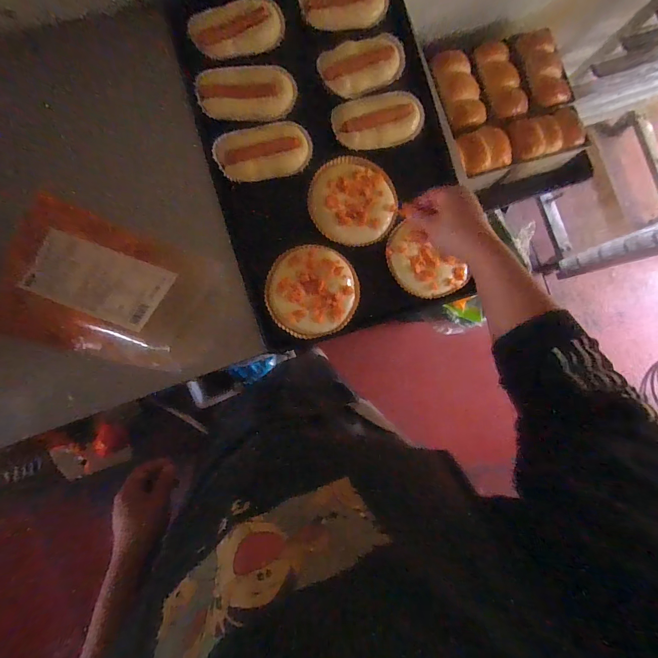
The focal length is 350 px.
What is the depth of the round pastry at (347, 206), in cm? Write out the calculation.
Endpoints: (352, 156), (352, 247)
True size ≈ 15.4 cm
Size in pixels = 247 − 156 = 91 px
Distance from the camera = focal length × true size / size in pixels = 350 × 15.4 / 91 = 59.2 cm
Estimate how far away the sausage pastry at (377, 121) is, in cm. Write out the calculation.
Endpoints: (333, 131), (424, 112)
True size ≈ 15.8 cm
Size in pixels = √((424 − 333)² + (131 − 112)²) = 93 px
Distance from the camera = focal length × true size / size in pixels = 350 × 15.8 / 93 = 59.5 cm
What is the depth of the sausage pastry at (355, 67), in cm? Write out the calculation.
Endpoints: (321, 80), (403, 50)
True size ≈ 15.0 cm
Size in pixels = √((403 − 321)² + (80 − 50)²) = 87 px
Distance from the camera = focal length × true size / size in pixels = 350 × 15.0 / 87 = 60.3 cm
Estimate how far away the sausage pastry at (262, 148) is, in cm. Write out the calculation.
Endpoints: (215, 163), (312, 143)
True size ≈ 16.1 cm
Size in pixels = √((312 − 215)² + (163 − 143)²) = 99 px
Distance from the camera = focal length × true size / size in pixels = 350 × 16.1 / 99 = 56.9 cm
